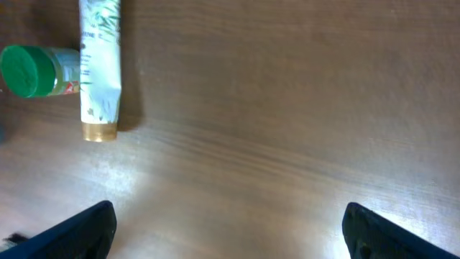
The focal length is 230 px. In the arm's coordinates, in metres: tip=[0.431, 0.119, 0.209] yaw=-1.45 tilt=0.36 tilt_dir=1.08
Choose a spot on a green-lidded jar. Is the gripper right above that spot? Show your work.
Green-lidded jar: pixel (40, 69)
Where the gripper would land: (278, 120)
Gap right in the image ~ -0.295 m
Gap up in the image ~ 0.061 m
Image right, in the arm's axes = (cos(yaw), sin(yaw)) = (cos(-1.45), sin(-1.45)) = (0.121, -0.993)
Image up, in the arm's axes = (-sin(yaw), cos(yaw)) = (0.993, 0.121)
Move = gap right * image right + gap up * image up = -0.295 * (0.121, -0.993) + 0.061 * (0.993, 0.121) = (0.025, 0.300) m
Goal = tip + move = (0.431, 0.119) + (0.025, 0.300) = (0.456, 0.419) m
Length of the move = sqrt(0.025**2 + 0.300**2) = 0.301 m
Lined up (within 0.02 m)? 0.301 >= 0.02, so no
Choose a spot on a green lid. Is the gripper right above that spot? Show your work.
Green lid: pixel (26, 64)
Where the gripper would land: (278, 120)
Gap right in the image ~ -0.310 m
Gap up in the image ~ 0.068 m
Image right, in the arm's axes = (cos(yaw), sin(yaw)) = (cos(-1.45), sin(-1.45)) = (0.121, -0.993)
Image up, in the arm's axes = (-sin(yaw), cos(yaw)) = (0.993, 0.121)
Move = gap right * image right + gap up * image up = -0.310 * (0.121, -0.993) + 0.068 * (0.993, 0.121) = (0.030, 0.316) m
Goal = tip + move = (0.431, 0.119) + (0.030, 0.316) = (0.461, 0.435) m
Length of the move = sqrt(0.030**2 + 0.316**2) = 0.317 m
Lined up (within 0.02 m)? 0.317 >= 0.02, so no
